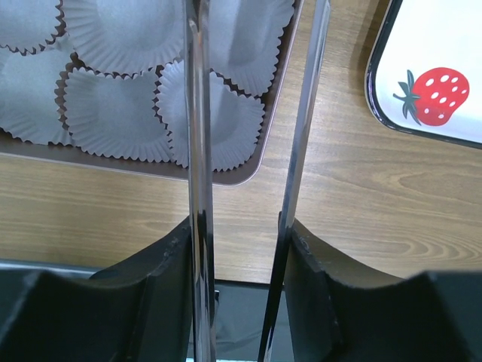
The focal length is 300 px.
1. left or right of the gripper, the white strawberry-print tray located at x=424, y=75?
right
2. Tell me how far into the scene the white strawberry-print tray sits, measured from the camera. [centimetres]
22.6 cm
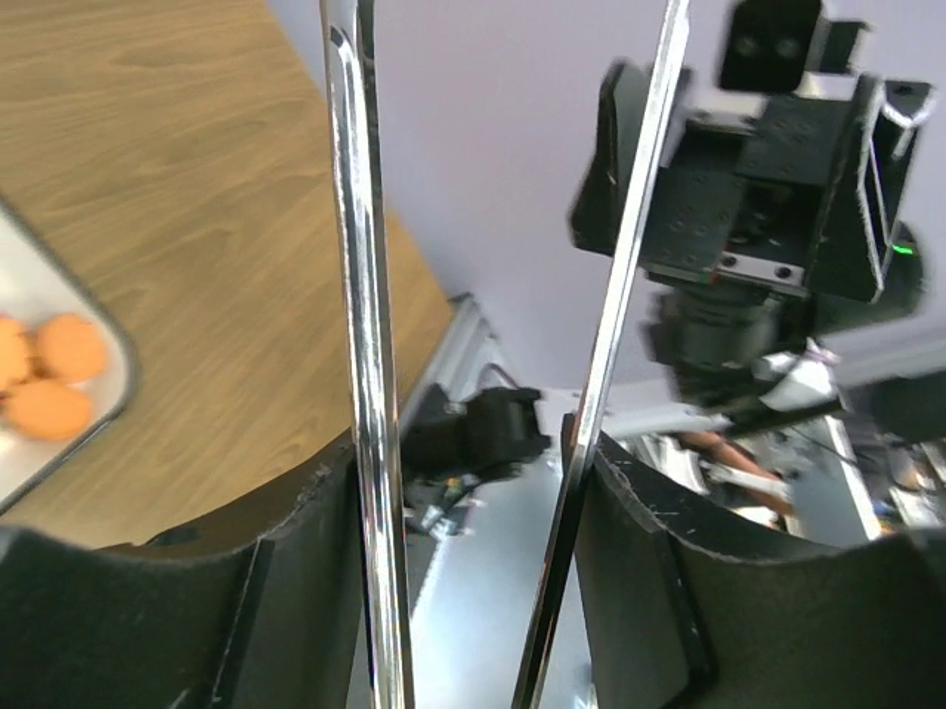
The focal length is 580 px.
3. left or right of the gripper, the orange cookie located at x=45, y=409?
left
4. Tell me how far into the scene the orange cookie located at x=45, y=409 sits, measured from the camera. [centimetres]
31.8 cm
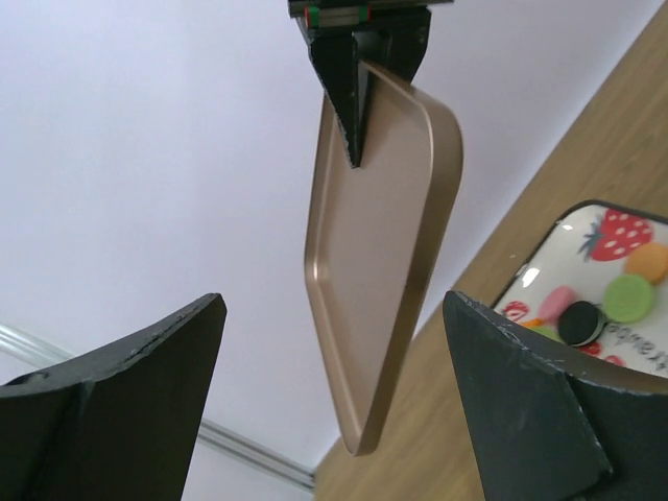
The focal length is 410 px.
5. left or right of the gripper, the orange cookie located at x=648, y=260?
right
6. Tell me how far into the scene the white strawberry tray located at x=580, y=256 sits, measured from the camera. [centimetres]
44.6 cm
